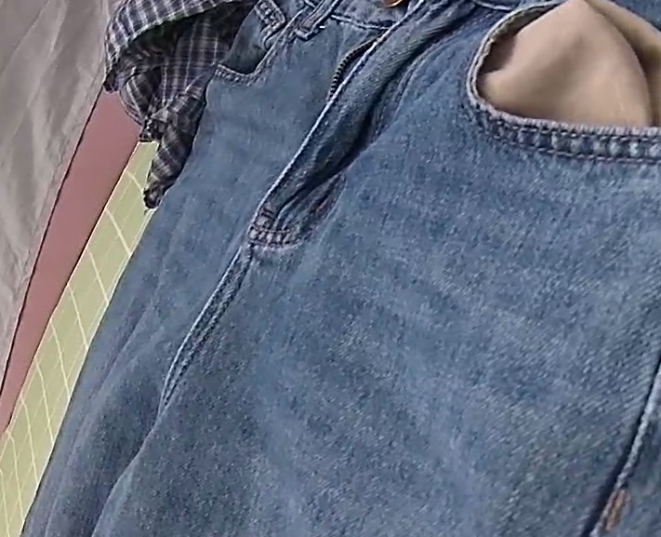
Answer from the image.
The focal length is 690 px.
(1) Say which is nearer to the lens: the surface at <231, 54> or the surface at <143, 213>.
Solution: The surface at <231, 54>
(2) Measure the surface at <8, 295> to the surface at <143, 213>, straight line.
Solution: 20.9 cm
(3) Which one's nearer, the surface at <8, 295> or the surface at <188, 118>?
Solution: The surface at <188, 118>
